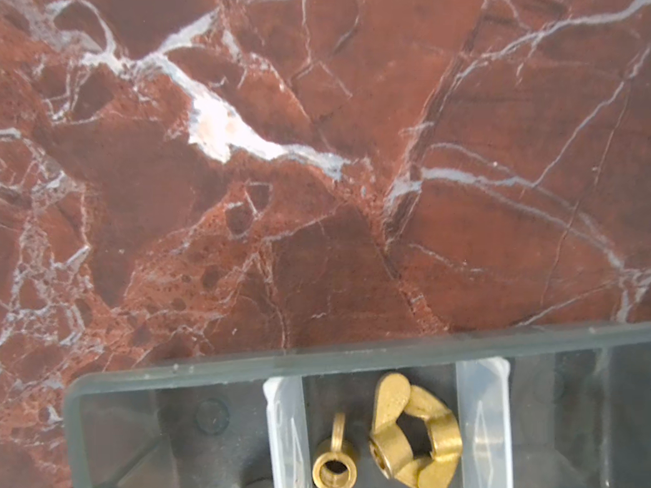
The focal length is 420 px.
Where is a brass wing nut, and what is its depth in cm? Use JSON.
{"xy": [424, 473], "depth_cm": 16.7}
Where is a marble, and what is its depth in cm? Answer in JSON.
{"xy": [129, 145], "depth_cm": 16.9}
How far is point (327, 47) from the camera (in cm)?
16.6
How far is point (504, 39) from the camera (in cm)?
16.7
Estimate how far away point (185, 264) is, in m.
0.17
